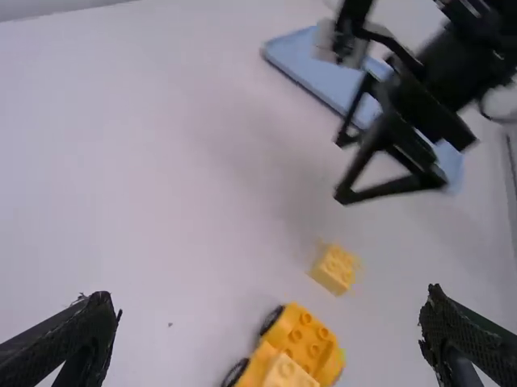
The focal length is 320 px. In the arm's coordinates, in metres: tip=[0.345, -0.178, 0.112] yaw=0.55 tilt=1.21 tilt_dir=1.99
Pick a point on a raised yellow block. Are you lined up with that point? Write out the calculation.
Raised yellow block: pixel (287, 373)
Where the gripper would land if it went straight down: below the picture
Offset right in the picture ≈ 0.053 m
Offset up in the picture ≈ 0.010 m
Picture right, in the arm's axes = (cos(yaw), sin(yaw)) = (cos(0.55), sin(0.55)) = (0.853, 0.523)
Picture up, in the arm's axes = (-sin(yaw), cos(yaw)) = (-0.523, 0.853)
Move = offset right · picture right + offset up · picture up = 0.053 · (0.853, 0.523) + 0.010 · (-0.523, 0.853) = (0.040, 0.036) m
Goal = tip + move = (0.345, -0.178) + (0.040, 0.036) = (0.385, -0.142) m
Length of the move = √(0.040² + 0.036²) = 0.054 m
Lined up (within 0.02 m)? 0.054 ≥ 0.02, so no
